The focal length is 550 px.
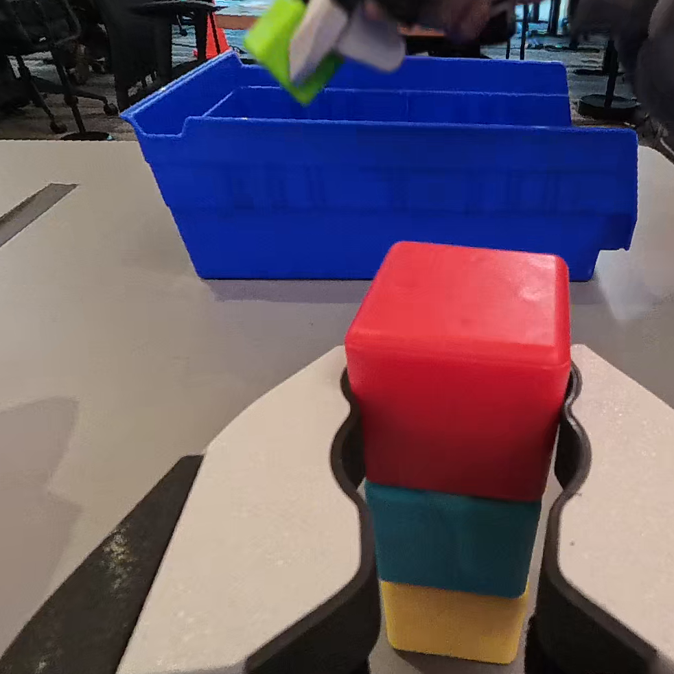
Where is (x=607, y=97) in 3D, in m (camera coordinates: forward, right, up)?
(3.416, 1.754, 1.532)

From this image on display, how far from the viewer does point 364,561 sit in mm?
72

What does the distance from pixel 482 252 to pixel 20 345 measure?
0.997 ft

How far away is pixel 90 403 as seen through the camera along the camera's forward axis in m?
0.302

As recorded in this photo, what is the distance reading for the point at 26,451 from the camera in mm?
278

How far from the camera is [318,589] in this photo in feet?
0.228

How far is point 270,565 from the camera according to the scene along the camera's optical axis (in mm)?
74

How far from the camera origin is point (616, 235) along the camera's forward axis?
0.329 metres

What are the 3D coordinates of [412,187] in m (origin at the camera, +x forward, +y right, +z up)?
(0.332, 0.048, 0.086)

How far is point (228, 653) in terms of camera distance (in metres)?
0.064

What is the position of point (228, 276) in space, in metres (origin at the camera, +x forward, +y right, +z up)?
(0.397, -0.064, 0.037)

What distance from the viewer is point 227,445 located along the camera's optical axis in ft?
0.326

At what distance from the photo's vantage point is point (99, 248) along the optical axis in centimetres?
45.6
